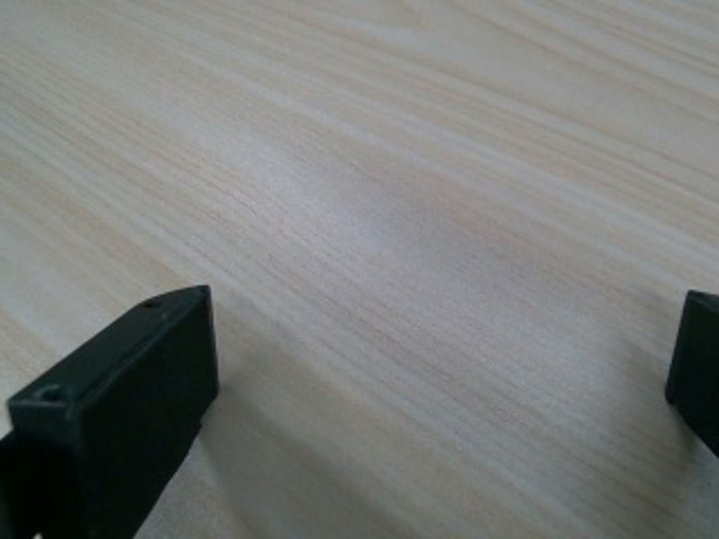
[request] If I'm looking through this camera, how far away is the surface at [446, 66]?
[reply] Approximately 14.2 cm.
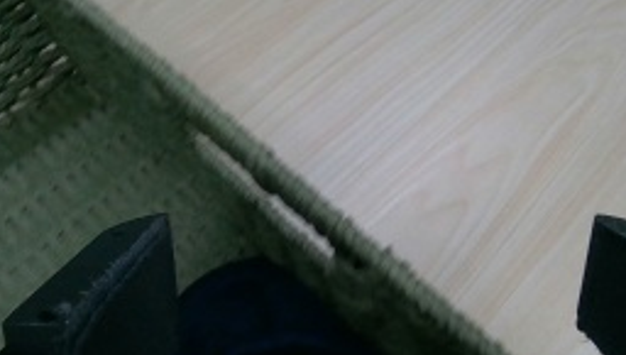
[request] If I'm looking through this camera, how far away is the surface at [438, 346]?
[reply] Approximately 15.1 cm.
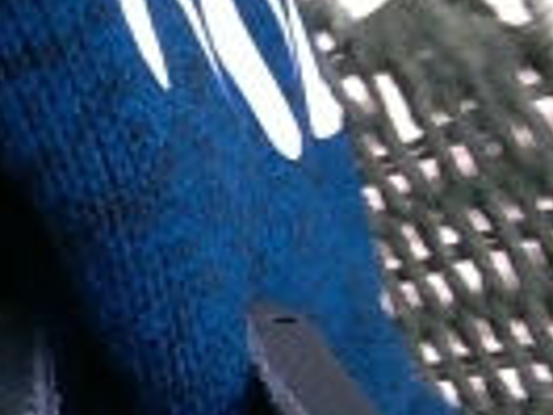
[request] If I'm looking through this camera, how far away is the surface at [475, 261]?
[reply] Approximately 23.8 cm.
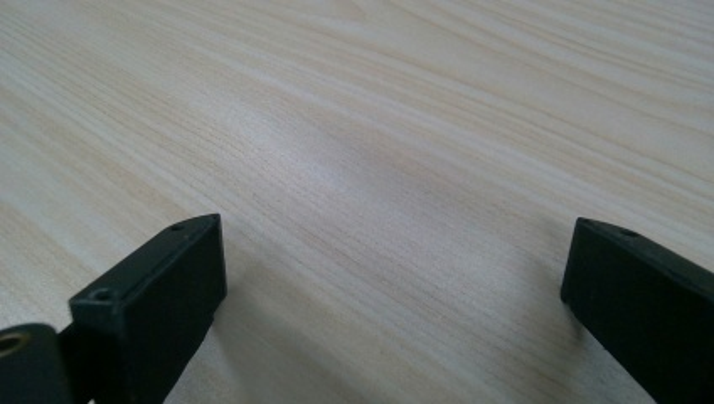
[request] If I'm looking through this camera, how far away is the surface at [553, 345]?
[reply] Approximately 9.5 cm.
